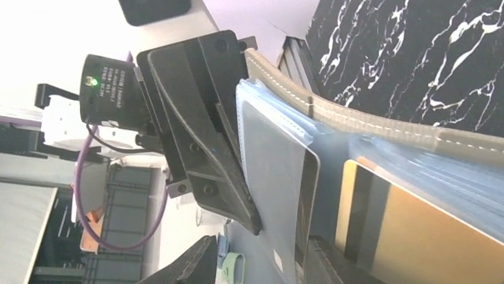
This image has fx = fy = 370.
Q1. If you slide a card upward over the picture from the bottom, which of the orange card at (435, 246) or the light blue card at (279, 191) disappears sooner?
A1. The orange card.

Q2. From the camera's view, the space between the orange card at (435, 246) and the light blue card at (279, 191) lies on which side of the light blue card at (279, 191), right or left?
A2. Right.

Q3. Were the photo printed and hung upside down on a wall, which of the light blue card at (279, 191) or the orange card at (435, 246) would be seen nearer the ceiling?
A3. The orange card.

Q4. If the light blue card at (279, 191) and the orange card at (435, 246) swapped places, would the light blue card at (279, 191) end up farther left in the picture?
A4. No.

